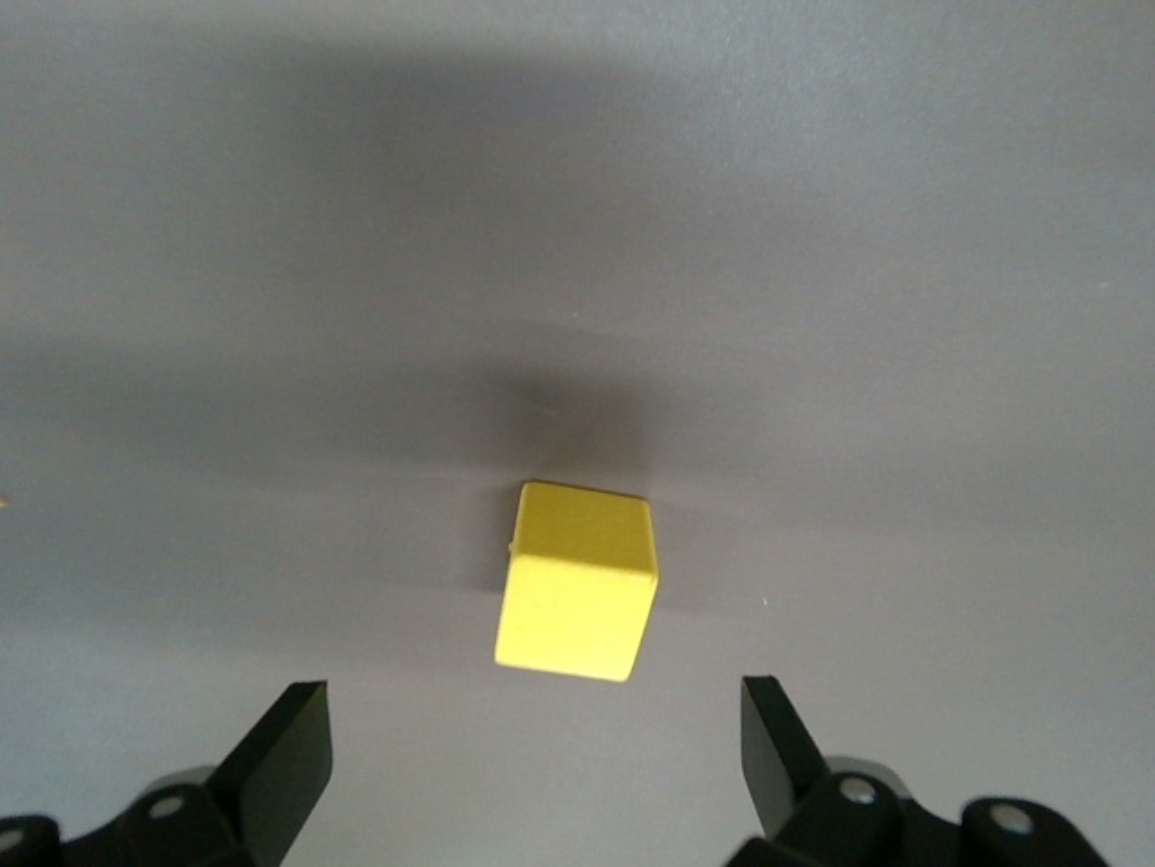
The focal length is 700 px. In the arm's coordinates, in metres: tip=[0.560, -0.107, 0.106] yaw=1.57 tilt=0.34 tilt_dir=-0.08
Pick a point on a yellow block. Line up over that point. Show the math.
Yellow block: at (583, 560)
Going straight down, the gripper lands at: (558, 460)
Gap right in the image ≈ 0.010 m
Gap up in the image ≈ -0.015 m
Image right, in the arm's axes = (cos(yaw), sin(yaw)) = (cos(1.57), sin(1.57)) = (0.001, 1.000)
Image up, in the arm's axes = (-sin(yaw), cos(yaw)) = (-1.000, 0.001)
Move = gap right · image right + gap up · image up = 0.010 · (0.001, 1.000) + (-0.015) · (-1.000, 0.001) = (0.015, 0.010) m
Target = tip + move = (0.560, -0.107) + (0.015, 0.010) = (0.575, -0.097) m
Distance to move = √(0.015² + 0.010²) = 0.018 m
Lined up before the move (within 0.02 m)? 0.018 < 0.02, so yes
